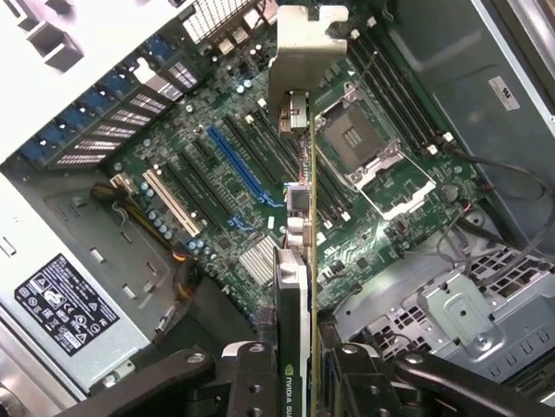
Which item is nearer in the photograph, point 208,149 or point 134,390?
point 134,390

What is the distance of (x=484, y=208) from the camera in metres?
0.427

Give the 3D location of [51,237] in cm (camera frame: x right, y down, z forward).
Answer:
(-16.2, 2.1, 25.8)

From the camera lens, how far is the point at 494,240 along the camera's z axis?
431mm

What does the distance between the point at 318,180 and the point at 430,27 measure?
175 millimetres

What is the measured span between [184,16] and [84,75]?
0.078 metres

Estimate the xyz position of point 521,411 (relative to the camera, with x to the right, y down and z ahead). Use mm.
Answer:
(52, 43, 77)

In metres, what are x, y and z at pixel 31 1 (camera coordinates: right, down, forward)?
(-0.259, -0.218, 0.380)

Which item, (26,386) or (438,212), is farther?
(26,386)

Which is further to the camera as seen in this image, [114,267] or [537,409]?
[114,267]

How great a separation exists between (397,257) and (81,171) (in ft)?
1.138

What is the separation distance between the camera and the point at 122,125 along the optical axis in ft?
1.089

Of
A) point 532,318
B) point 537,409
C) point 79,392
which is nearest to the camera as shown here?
point 537,409

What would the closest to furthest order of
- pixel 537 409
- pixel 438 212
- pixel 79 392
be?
pixel 537 409
pixel 79 392
pixel 438 212

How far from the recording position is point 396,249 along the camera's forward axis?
0.415 metres

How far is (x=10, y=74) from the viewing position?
0.395m

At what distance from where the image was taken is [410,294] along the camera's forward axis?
0.441 meters

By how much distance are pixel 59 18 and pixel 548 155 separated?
0.481 m

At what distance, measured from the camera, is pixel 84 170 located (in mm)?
359

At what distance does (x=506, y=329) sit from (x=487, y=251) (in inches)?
4.37

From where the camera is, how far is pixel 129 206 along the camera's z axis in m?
0.376

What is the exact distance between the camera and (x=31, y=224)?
0.839ft

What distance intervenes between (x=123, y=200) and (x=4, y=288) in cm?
13.3
